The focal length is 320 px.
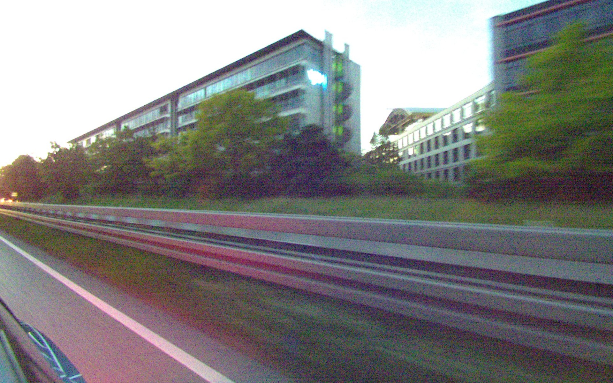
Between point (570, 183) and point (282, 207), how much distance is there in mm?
17626

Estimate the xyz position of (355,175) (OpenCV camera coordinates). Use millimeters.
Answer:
(5438, -1458, 32172)

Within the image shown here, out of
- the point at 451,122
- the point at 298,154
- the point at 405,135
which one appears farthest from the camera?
the point at 405,135

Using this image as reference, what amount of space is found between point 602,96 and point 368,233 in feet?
37.9

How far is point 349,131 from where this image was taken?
1924 inches

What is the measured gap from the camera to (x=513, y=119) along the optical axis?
16.9 metres

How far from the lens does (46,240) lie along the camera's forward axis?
29.8 ft

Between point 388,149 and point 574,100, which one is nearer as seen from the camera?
point 574,100

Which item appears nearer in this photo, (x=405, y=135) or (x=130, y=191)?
(x=130, y=191)

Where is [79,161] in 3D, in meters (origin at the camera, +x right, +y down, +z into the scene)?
(-42.38, -5.37, 60.65)

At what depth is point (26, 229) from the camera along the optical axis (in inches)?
471

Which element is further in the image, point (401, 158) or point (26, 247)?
point (401, 158)

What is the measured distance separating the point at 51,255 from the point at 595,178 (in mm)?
25284

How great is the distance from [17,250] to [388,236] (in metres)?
12.5

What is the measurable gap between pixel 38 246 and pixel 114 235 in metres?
4.47

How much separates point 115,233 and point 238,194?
2921 centimetres

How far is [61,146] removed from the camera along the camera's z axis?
59.9 metres

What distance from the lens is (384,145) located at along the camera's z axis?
2738 inches

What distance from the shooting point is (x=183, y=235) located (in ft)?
43.7

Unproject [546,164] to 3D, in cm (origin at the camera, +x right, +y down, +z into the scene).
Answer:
(1130, -117, 1471)

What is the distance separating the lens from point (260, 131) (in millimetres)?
37726

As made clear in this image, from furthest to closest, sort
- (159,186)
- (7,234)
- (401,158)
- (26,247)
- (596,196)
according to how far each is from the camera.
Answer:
(401,158)
(159,186)
(596,196)
(7,234)
(26,247)

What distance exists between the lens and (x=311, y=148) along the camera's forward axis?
98.1ft
